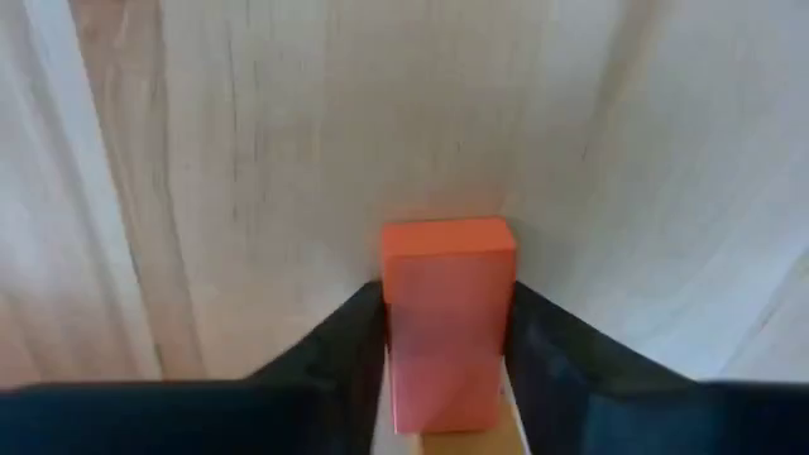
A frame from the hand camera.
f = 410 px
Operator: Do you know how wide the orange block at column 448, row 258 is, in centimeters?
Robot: Around 2.6 cm, I'd say.
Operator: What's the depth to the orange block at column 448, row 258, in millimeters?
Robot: I'd say 85 mm.
